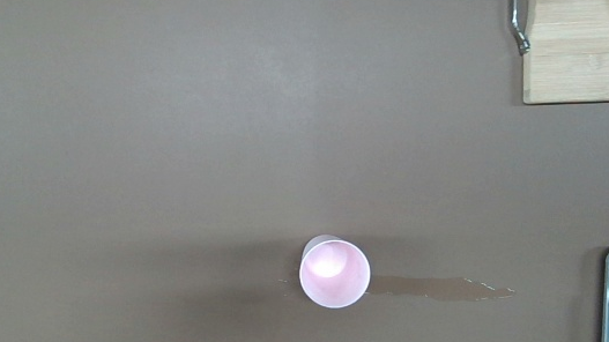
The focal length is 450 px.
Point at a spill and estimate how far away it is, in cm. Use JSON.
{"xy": [459, 289], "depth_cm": 56.9}
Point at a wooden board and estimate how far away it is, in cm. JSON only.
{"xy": [570, 61], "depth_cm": 52.6}
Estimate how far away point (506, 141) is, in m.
0.548
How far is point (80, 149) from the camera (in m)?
0.568
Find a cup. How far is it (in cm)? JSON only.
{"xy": [333, 269], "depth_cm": 56.2}
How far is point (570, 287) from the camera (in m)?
0.564
